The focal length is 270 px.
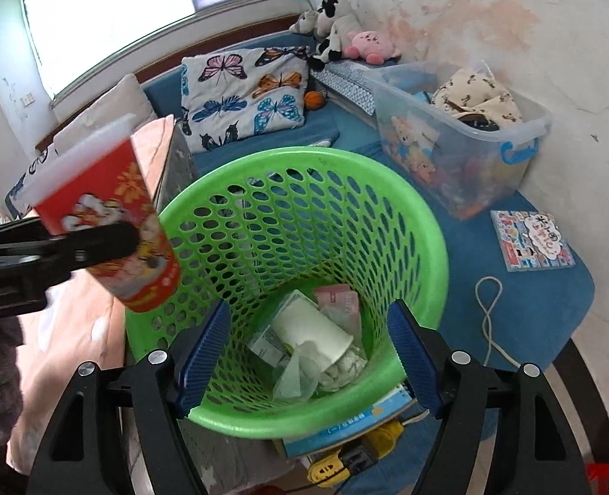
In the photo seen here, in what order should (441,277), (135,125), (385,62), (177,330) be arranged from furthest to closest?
(135,125) > (385,62) > (177,330) > (441,277)

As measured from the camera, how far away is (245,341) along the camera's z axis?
1.221 feet

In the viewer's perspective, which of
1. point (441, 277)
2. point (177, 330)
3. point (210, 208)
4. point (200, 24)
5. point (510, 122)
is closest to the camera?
point (441, 277)

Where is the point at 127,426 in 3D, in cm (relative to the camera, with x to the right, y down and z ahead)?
(-13.2, 13.7, 13.4)

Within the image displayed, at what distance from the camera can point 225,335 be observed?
106 mm

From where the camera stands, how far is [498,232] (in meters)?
0.487

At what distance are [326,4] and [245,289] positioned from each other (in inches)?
45.92

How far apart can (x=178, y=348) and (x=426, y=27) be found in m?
1.000

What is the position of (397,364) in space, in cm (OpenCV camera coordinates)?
(5.3, 6.8, 13.8)

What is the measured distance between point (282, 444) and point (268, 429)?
240mm

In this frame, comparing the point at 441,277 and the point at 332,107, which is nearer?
the point at 441,277

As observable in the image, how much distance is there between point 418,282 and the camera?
192 millimetres

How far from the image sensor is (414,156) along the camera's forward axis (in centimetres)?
59.0

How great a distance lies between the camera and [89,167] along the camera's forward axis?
9.2cm

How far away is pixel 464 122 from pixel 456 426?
556 mm

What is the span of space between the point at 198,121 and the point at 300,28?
0.668m

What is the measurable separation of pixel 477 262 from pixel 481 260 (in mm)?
12

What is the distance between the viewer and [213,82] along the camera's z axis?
0.953 meters

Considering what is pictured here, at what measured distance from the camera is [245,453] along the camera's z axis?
0.762 feet

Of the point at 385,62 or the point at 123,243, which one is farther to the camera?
the point at 385,62

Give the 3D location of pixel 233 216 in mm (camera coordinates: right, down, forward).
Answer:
(-85, -36, 310)

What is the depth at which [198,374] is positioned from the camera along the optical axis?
77mm

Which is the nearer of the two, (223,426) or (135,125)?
(223,426)
